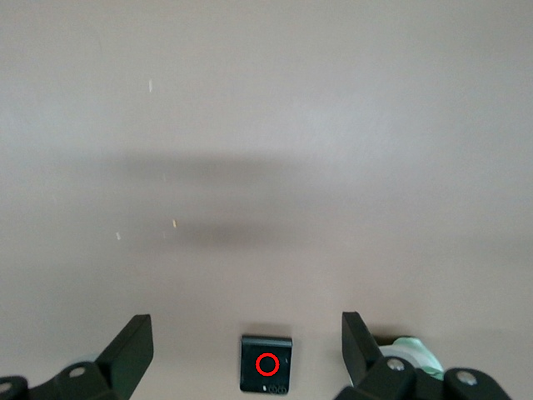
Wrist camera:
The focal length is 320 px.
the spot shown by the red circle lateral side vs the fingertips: right
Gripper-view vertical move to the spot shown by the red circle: down
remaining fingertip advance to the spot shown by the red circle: 265 mm
